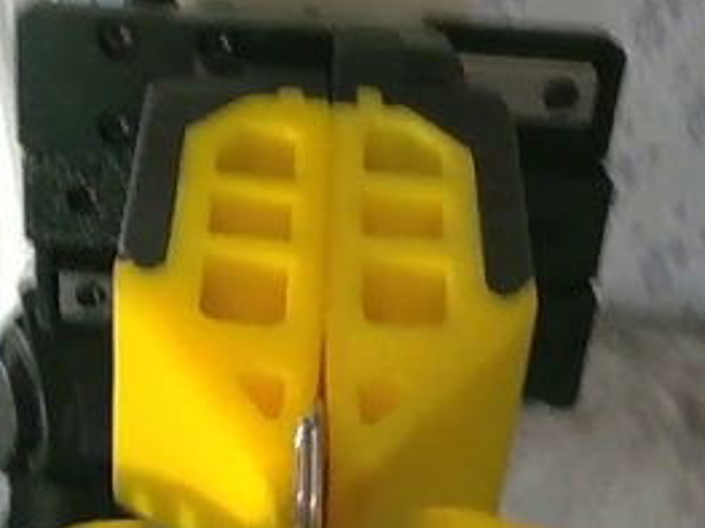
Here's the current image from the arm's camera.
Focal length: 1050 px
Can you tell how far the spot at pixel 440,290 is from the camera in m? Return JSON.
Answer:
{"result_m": 0.129}
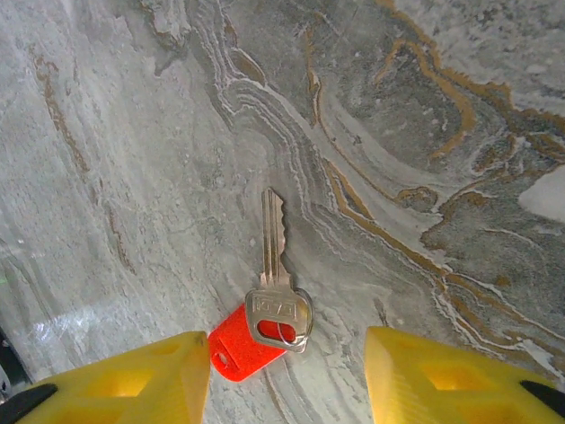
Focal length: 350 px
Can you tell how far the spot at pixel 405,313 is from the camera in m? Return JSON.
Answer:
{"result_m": 0.097}
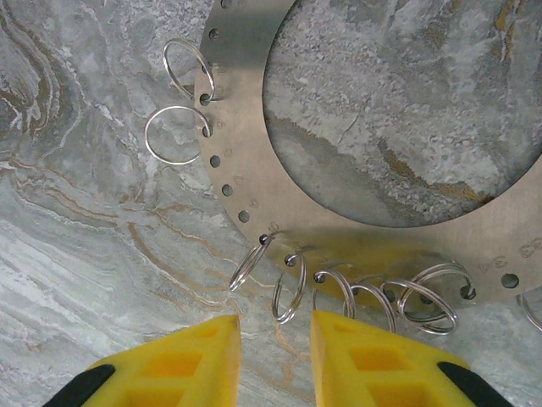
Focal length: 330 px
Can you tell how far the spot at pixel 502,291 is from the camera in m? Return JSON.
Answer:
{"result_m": 0.097}
